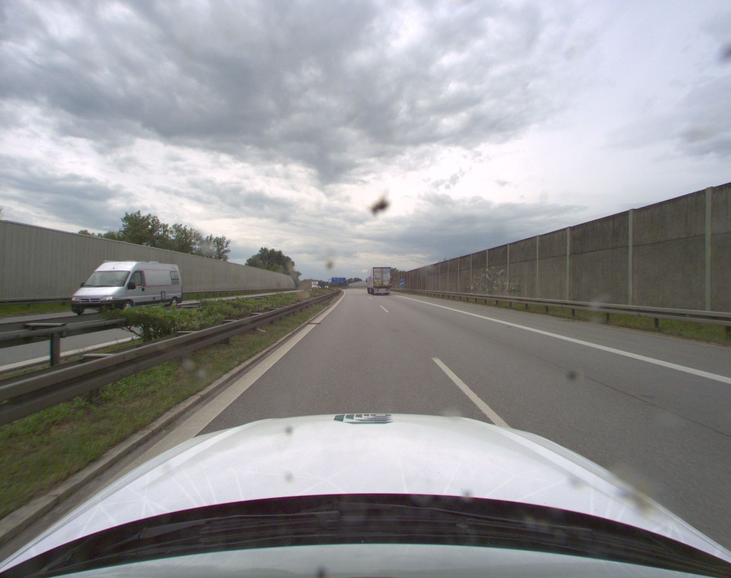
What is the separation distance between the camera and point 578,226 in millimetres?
17061

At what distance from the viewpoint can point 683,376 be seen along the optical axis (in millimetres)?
5597

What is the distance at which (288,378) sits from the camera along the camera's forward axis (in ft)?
19.0

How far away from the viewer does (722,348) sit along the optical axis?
7825mm

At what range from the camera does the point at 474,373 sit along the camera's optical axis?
19.3ft

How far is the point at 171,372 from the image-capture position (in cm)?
536

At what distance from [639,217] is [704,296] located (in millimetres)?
3820

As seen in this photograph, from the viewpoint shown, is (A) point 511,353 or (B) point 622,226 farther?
(B) point 622,226

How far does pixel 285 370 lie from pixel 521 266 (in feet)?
66.9

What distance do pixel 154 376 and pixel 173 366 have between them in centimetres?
74

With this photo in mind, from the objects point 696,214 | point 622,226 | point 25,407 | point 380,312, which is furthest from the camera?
point 380,312

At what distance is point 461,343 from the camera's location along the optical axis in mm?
8982

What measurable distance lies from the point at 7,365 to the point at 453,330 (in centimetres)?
1033

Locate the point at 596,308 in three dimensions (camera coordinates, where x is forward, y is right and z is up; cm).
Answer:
(1264, 820, -66)

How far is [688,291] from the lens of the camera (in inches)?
452

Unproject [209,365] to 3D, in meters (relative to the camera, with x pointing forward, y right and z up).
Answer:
(6.11, -2.74, -1.31)

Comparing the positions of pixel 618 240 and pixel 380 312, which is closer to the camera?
pixel 618 240

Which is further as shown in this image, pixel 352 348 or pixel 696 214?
pixel 696 214

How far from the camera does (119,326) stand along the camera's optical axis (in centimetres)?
609

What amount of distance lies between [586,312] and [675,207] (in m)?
4.91

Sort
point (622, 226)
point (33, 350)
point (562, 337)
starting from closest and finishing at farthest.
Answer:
1. point (33, 350)
2. point (562, 337)
3. point (622, 226)

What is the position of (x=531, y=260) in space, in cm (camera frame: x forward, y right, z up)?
(2168, 1015, 174)

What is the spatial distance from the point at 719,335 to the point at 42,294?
2831cm
